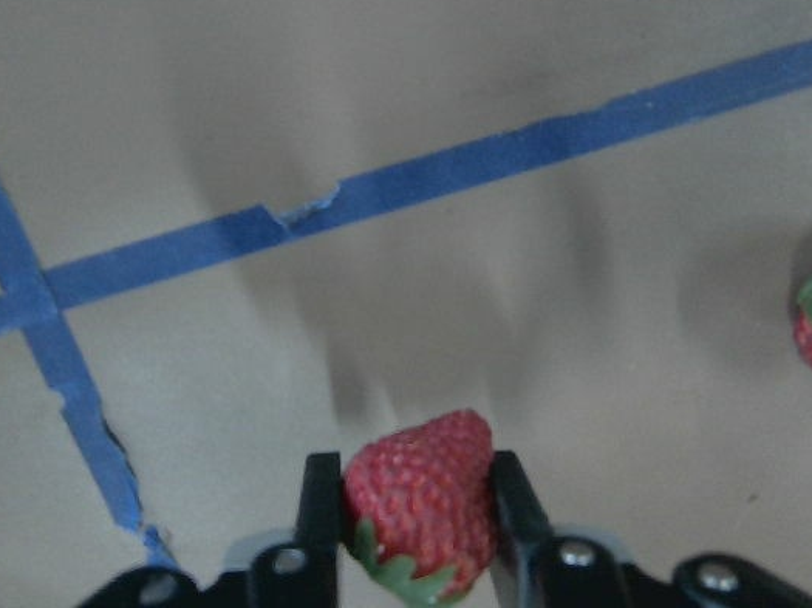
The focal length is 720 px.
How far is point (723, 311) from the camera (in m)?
0.169
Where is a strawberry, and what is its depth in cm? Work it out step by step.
Pixel: (418, 491)
Opposite edges: (352, 515), (492, 504)
Size in pixels = √((492 − 352)² + (515 − 504)²) = 140 px
Physical size ≈ 2.6 cm
Distance from the camera = focal length × physical size / size in pixels = 720 × 2.6 / 140 = 13.4 cm
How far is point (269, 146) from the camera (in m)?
0.147
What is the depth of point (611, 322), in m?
0.167
